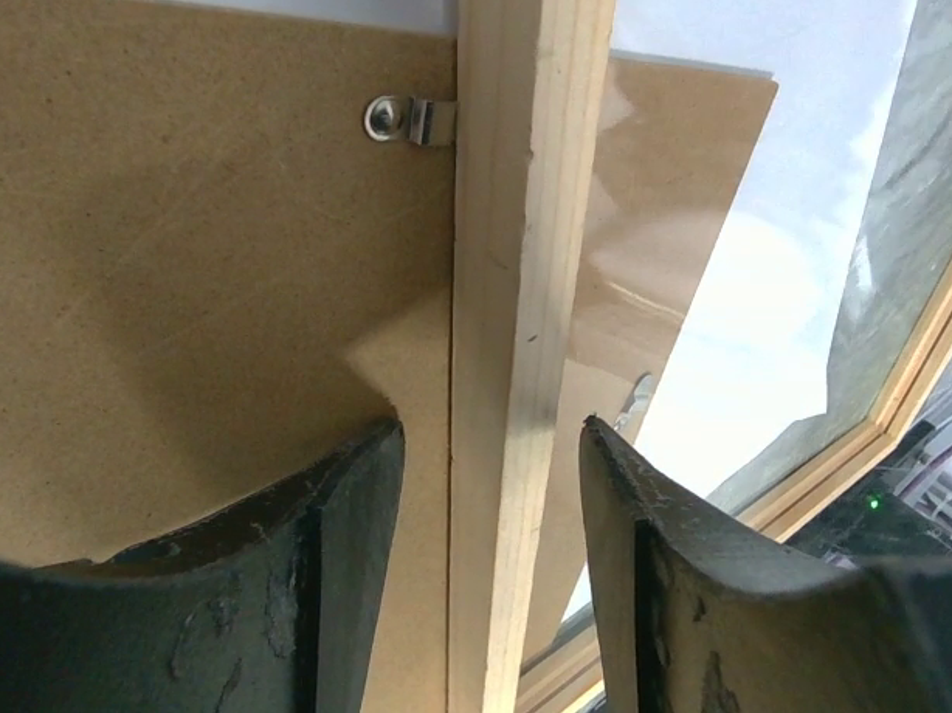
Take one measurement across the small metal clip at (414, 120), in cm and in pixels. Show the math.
True size ≈ 1.6 cm
Edge pixels: (365, 115), (454, 125)
Size in the image = √((454 − 365)² + (125 − 115)²) = 90 px
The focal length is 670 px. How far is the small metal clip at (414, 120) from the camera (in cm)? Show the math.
Distance from the camera = focal length × true size ÷ size in the image = 670 × 1.6 ÷ 90 = 11.9 cm
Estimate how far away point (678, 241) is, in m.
0.183
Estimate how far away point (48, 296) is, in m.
0.095
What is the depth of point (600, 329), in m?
0.183
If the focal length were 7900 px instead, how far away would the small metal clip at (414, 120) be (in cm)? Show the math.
Distance from the camera = focal length × true size ÷ size in the image = 7900 × 1.6 ÷ 90 = 140.4 cm
